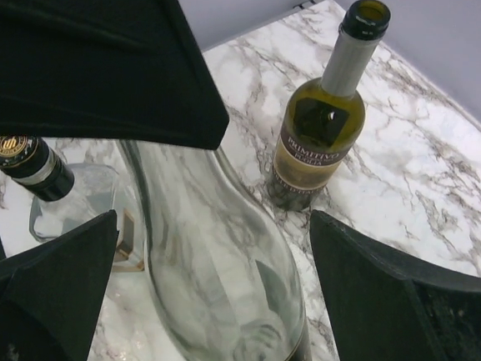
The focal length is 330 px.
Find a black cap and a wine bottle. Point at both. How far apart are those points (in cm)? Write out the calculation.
Black cap: pixel (366, 20), depth ≈ 20.8 cm
Wine bottle: pixel (325, 112), depth ≈ 28.1 cm
Offset across the image ≈ 4.5 cm
Depth offset = 28.1 - 20.8 = 7.3 cm
Distance = sqrt(offset across the image^2 + depth offset^2) = sqrt(4.5^2 + 7.3^2) = 8.6 cm
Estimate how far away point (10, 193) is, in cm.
47.3
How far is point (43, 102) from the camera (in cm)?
7.3
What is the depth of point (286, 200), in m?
0.43
